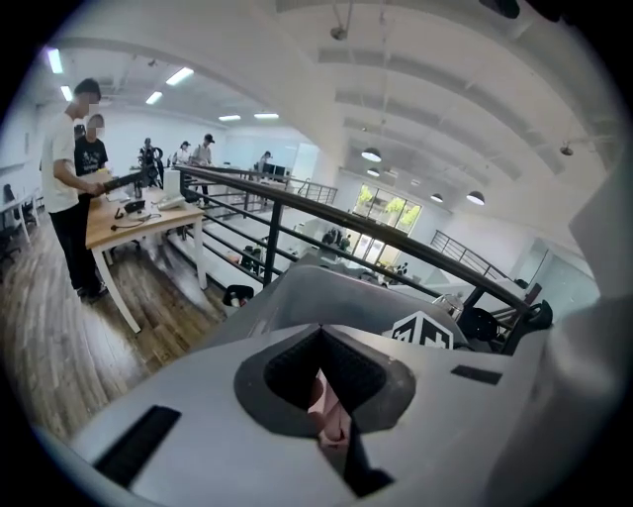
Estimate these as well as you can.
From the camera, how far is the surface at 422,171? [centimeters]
499.8cm

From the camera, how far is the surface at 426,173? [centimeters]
498.4cm

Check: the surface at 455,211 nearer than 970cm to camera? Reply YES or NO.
YES

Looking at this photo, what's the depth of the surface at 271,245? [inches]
40.7in

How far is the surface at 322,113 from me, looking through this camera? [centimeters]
307.7cm

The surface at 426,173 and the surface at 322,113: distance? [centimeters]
478.3cm

